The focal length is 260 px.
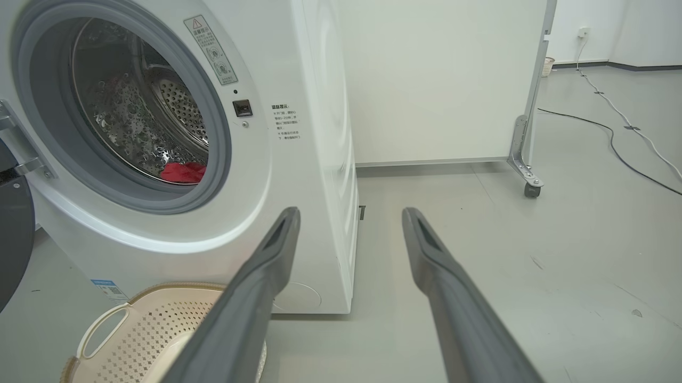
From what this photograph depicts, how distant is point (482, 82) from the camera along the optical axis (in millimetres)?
816

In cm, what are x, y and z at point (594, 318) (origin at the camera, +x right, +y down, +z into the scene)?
(53.0, 23.1, 51.4)

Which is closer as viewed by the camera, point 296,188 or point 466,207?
point 296,188

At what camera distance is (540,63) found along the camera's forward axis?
0.766 m

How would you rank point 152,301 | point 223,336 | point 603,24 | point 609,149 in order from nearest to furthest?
point 223,336, point 152,301, point 609,149, point 603,24

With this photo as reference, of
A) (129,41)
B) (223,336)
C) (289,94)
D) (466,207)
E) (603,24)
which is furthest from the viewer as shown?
(603,24)

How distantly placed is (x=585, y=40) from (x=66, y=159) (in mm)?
3529

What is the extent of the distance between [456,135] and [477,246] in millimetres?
418

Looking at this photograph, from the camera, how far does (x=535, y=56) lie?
0.759 meters

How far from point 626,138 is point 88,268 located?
199.6cm

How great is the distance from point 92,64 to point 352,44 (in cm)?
63.7

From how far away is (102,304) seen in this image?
2.232 ft

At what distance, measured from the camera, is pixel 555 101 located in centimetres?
161.4

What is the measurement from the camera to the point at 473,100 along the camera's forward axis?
2.790 ft

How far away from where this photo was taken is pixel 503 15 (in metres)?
0.710

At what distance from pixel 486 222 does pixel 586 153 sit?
705 millimetres

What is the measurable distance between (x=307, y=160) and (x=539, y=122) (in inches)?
61.81

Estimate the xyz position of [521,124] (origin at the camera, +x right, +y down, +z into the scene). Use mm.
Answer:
(624, -286, 877)

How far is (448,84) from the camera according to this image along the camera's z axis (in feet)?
2.718

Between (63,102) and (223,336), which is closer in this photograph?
(223,336)

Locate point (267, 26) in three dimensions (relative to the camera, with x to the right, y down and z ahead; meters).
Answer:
(-0.075, -0.194, 0.276)

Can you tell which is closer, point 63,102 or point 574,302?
point 63,102

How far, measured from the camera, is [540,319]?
1.732 ft
